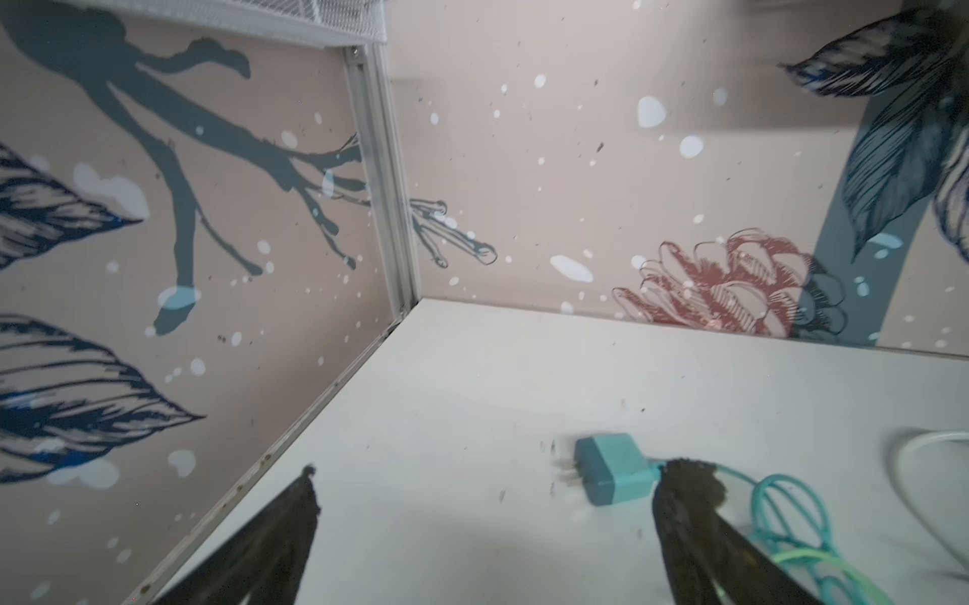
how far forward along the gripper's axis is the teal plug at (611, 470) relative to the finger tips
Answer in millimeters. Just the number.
106
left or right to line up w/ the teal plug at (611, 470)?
right
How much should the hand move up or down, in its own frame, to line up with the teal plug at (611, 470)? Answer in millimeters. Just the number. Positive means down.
131
